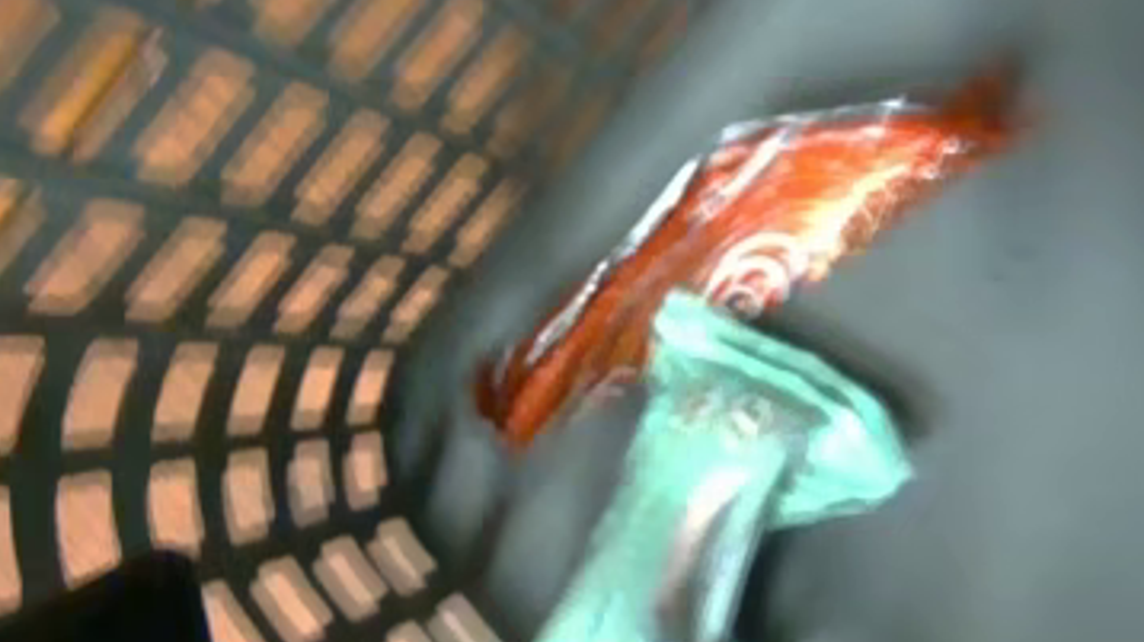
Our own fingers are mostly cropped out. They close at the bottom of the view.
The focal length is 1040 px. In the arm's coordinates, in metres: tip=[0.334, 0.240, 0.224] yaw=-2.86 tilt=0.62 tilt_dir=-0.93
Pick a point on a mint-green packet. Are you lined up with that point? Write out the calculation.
Mint-green packet: at (768, 451)
Going straight down, the gripper lands at: (862, 457)
Gap right in the image ~ -0.022 m
Gap up in the image ~ 0.002 m
Image right, in the arm's axes = (cos(yaw), sin(yaw)) = (cos(-2.86), sin(-2.86)) = (-0.961, -0.278)
Image up, in the arm's axes = (-sin(yaw), cos(yaw)) = (0.278, -0.961)
Move = gap right * image right + gap up * image up = -0.022 * (-0.961, -0.278) + 0.002 * (0.278, -0.961) = (0.022, 0.004) m
New position = tip + move = (0.334, 0.240) + (0.022, 0.004) = (0.356, 0.244) m
Length of the move = sqrt(0.022**2 + 0.004**2) = 0.022 m
Lined up (within 0.02 m)? 0.022 >= 0.02, so no
